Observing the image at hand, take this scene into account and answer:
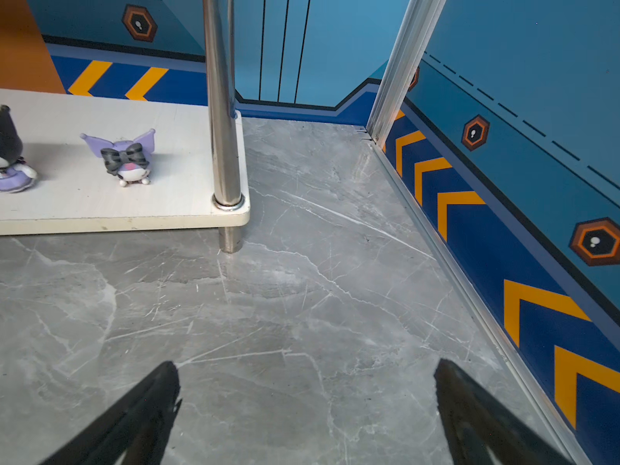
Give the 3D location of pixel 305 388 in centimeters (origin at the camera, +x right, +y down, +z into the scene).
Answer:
(-0.4, 12.5, 22.6)

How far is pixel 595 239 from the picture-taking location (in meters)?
0.271

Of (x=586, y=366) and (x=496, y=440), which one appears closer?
(x=496, y=440)

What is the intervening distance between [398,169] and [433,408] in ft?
1.412

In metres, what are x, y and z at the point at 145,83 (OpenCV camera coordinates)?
(-0.289, -0.244, 0.445)

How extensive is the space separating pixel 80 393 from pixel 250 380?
0.404 feet

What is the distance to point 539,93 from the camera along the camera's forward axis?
1.016ft

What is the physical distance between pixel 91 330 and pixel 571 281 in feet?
1.564

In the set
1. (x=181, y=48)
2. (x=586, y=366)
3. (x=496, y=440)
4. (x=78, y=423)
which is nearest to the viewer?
(x=496, y=440)

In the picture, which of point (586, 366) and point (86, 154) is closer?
point (86, 154)

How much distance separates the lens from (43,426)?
0.584 feet

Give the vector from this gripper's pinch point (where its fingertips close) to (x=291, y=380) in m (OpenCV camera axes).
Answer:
(-0.014, 0.072, 0.132)

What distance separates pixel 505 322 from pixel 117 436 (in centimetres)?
43.5

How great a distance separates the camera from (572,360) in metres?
0.294

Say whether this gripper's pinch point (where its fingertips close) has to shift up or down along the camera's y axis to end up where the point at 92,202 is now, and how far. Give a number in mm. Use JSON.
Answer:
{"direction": "up", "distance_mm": 72}

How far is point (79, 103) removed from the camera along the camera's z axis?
0.991 ft

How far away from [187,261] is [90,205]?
0.313 ft

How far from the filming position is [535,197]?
0.319 meters

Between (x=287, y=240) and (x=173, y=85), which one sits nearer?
(x=287, y=240)

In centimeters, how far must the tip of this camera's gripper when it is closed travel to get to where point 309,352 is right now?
16.0

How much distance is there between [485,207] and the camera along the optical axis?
0.379 meters

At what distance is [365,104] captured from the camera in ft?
1.885

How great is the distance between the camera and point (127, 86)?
0.440 metres

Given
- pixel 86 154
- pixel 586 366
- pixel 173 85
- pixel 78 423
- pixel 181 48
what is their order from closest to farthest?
1. pixel 78 423
2. pixel 86 154
3. pixel 586 366
4. pixel 181 48
5. pixel 173 85

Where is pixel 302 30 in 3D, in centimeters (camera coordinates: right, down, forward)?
(-1.4, -33.0, 44.6)

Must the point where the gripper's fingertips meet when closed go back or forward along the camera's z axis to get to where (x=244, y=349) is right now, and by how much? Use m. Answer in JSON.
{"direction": "forward", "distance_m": 0.140}

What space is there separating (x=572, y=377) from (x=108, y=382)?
455mm
